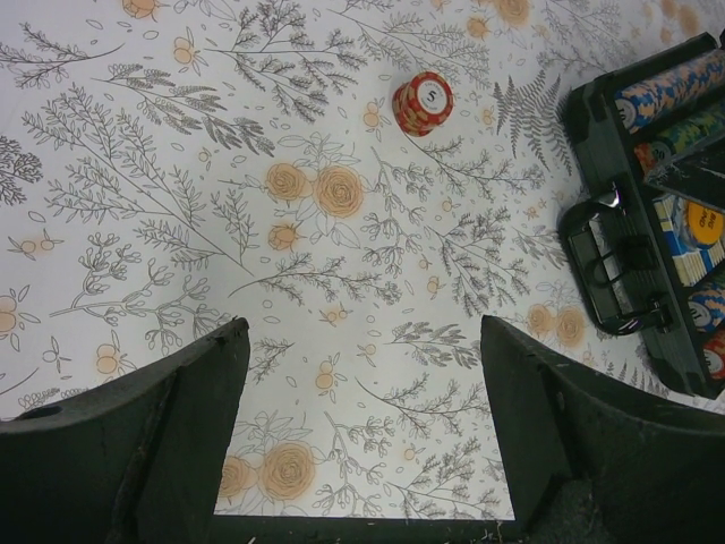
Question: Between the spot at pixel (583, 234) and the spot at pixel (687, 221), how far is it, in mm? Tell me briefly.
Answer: My estimate is 92 mm.

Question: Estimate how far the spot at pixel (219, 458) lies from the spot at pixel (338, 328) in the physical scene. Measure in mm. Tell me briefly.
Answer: 208 mm or so.

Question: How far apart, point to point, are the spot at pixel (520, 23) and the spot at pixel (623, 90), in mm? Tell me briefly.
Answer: It's about 115 mm.

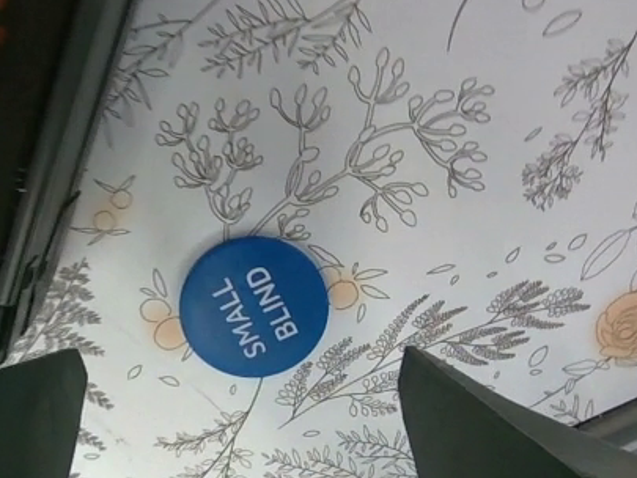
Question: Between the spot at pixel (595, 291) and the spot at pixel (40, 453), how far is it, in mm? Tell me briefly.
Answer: My estimate is 185 mm.

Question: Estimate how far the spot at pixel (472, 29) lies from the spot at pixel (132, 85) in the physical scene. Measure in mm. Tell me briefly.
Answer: 99 mm or so.

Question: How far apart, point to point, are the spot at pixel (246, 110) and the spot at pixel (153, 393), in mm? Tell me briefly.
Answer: It's about 100 mm.

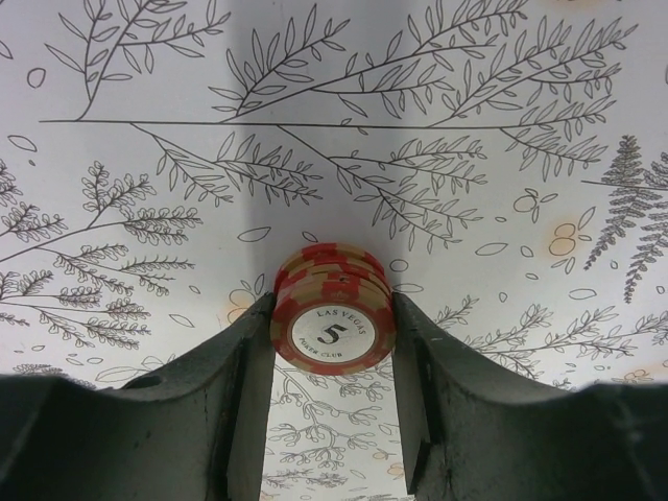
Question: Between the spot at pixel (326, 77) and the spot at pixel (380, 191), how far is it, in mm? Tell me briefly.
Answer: My estimate is 37 mm.

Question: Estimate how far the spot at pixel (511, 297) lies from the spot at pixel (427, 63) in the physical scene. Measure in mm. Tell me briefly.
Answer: 92 mm or so.

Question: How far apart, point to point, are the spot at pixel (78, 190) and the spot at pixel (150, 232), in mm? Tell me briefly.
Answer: It's about 24 mm.

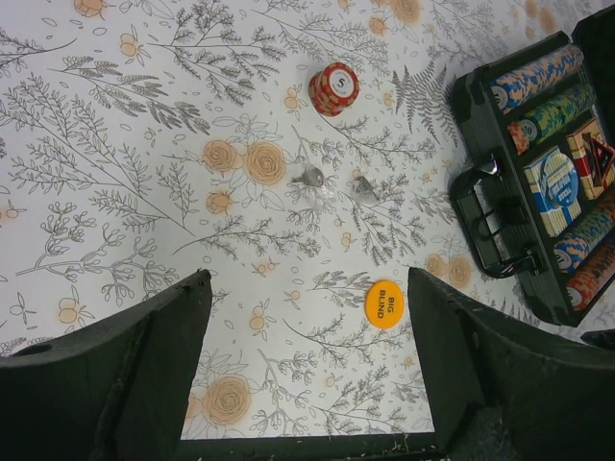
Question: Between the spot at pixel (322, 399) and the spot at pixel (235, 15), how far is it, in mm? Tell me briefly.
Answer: My estimate is 354 mm.

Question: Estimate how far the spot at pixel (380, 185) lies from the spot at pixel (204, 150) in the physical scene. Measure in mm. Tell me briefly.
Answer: 181 mm or so.

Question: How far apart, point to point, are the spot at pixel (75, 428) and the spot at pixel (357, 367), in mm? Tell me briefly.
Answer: It's about 328 mm.

